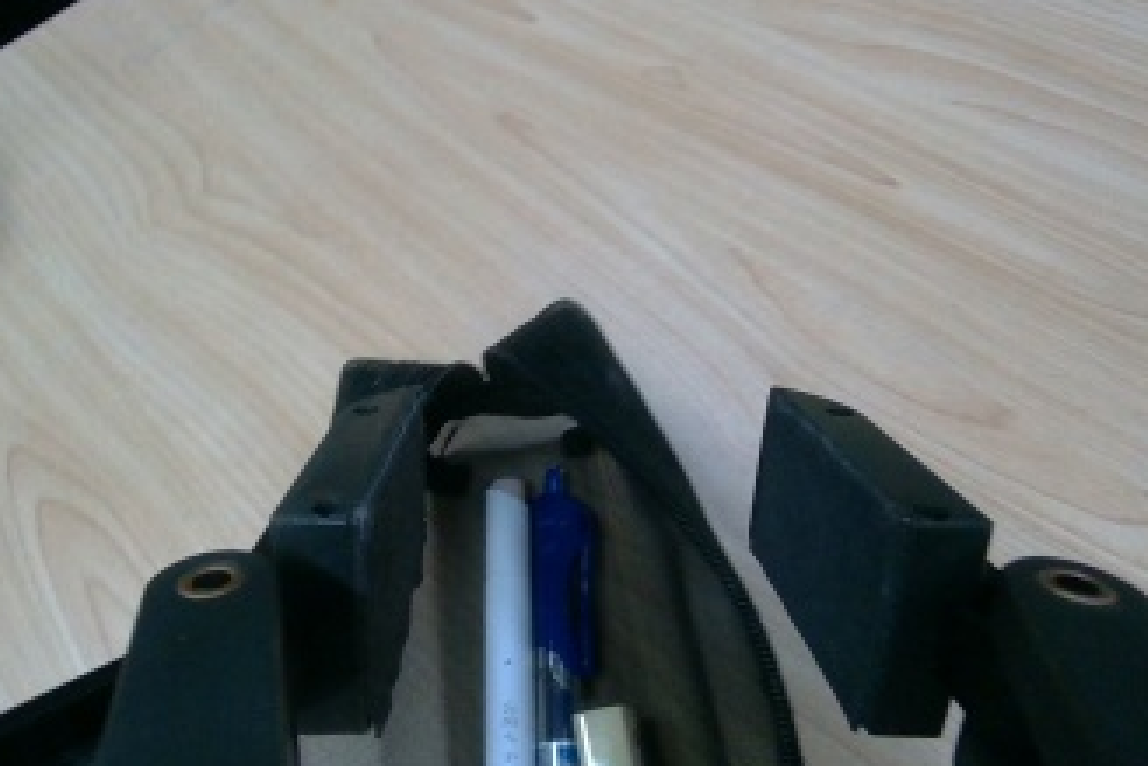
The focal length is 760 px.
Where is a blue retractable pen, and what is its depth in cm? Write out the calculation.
Position in the image: (561, 515)
Edges: (537, 650), (593, 650)
Span in pixels = 593 − 537 = 56 px
Actual span ≈ 1.5 cm
Depth = focal length × actual span / span in pixels = 760 × 1.5 / 56 = 20.4 cm
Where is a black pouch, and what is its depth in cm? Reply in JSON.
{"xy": [705, 638], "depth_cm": 19.8}
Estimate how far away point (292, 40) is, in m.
0.366
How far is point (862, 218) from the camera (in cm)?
25.8
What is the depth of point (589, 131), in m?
0.300
